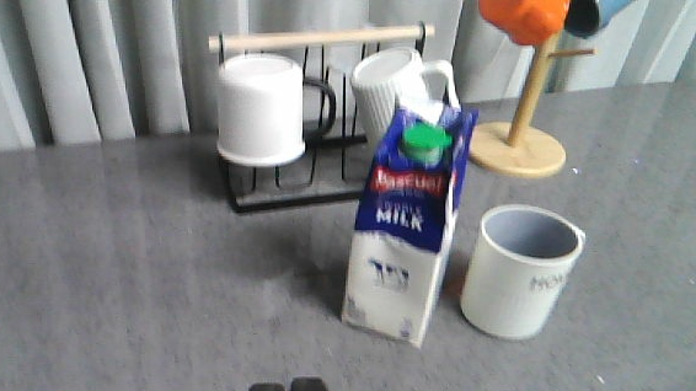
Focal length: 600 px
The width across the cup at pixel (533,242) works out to 77 millimetres.
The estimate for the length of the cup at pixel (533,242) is 120 millimetres.
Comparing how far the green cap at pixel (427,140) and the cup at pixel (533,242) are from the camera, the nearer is the green cap.
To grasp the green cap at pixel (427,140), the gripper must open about 31 millimetres.
